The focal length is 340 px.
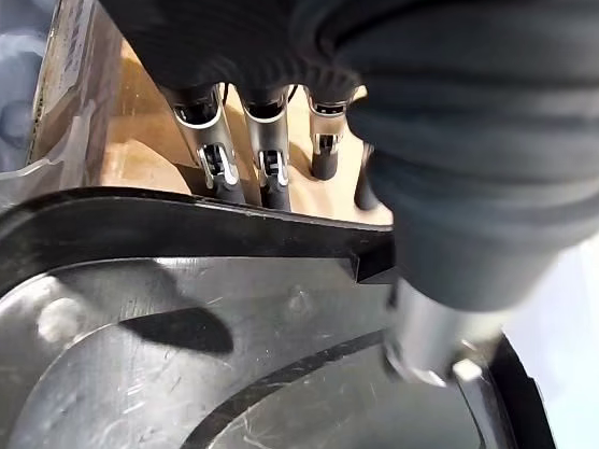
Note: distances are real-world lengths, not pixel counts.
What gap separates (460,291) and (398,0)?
0.05 m

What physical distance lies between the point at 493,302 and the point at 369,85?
4.8 centimetres

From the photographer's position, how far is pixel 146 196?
9.2 cm

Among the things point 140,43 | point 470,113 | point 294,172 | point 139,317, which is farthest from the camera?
point 294,172

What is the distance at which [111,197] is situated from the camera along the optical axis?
0.09 m

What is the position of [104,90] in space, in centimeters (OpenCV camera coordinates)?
(-7.7, -5.2, 13.5)

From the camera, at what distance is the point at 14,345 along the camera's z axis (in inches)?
3.27

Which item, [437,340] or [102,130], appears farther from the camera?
[102,130]

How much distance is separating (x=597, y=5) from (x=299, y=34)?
0.04 m

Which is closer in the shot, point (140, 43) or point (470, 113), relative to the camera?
point (470, 113)

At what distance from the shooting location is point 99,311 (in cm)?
9.8

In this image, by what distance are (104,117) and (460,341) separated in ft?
0.46

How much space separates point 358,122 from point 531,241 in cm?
3.5

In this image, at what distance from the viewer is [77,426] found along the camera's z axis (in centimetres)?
8.5

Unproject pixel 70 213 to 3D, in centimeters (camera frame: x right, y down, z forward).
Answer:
(-5.8, -0.3, 8.4)

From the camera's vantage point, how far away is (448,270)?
65 millimetres

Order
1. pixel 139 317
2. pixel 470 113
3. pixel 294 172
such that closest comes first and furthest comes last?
pixel 470 113, pixel 139 317, pixel 294 172

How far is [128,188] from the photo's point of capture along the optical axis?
8.9 centimetres

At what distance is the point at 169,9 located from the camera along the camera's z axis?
66 mm

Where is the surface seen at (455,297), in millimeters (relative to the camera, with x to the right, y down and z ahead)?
(32, 15, 69)

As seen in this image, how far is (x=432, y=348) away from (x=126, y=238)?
0.09m

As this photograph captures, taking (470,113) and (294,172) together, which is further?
(294,172)

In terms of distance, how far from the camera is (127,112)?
0.426ft
